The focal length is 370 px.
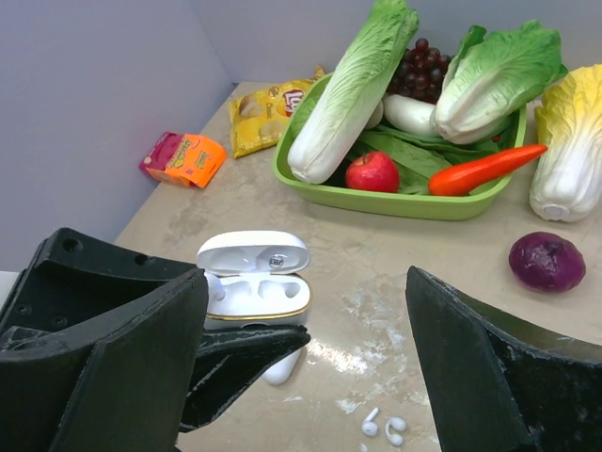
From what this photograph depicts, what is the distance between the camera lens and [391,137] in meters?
0.58

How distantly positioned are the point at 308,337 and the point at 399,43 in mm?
493

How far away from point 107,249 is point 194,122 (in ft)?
2.50

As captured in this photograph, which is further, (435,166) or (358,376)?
(435,166)

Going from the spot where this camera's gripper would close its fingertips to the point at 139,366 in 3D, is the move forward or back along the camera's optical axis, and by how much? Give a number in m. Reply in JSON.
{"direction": "back", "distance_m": 0.060}

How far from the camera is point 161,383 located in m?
0.10

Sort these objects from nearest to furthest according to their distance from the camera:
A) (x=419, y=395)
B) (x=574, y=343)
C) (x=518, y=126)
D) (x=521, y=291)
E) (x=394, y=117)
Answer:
(x=574, y=343) → (x=419, y=395) → (x=521, y=291) → (x=518, y=126) → (x=394, y=117)

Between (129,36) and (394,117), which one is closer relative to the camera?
(394,117)

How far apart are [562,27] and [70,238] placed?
641 millimetres

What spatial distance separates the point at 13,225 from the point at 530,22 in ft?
2.74

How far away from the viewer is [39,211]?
0.64 m

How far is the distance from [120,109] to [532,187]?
724mm

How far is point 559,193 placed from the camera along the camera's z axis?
43.8 centimetres

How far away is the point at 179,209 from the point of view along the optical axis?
2.359ft

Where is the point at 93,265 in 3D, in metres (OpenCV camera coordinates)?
(-0.100, 0.016, 0.171)

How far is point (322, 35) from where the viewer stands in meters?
0.70

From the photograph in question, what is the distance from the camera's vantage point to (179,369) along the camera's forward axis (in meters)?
0.12

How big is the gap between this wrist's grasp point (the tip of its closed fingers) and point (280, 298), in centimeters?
2.7

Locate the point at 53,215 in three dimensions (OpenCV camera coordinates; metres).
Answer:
(-0.460, -0.030, 0.659)

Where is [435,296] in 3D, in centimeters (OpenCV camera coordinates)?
(3.9, 2.0, 11.4)

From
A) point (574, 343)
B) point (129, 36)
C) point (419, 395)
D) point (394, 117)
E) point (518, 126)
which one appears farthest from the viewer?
point (129, 36)

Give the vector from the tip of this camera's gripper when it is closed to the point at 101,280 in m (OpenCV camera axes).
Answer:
(-0.096, 0.005, 0.023)

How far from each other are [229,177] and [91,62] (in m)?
0.31

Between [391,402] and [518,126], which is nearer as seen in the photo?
[391,402]

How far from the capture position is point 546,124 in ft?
1.63

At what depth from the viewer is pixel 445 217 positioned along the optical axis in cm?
51.3

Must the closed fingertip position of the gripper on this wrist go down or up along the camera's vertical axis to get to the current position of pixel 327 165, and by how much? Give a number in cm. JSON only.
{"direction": "up", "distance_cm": 11.0}
